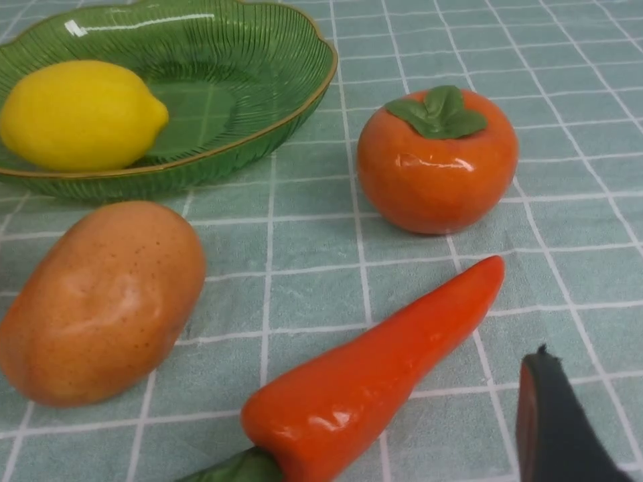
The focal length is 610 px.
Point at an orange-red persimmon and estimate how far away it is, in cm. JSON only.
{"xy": [437, 168], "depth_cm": 28.7}
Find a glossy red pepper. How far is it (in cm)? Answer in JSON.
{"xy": [373, 361], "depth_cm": 23.4}
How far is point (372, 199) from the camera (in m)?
0.314
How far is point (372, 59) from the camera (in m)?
0.487
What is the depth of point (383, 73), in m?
0.469
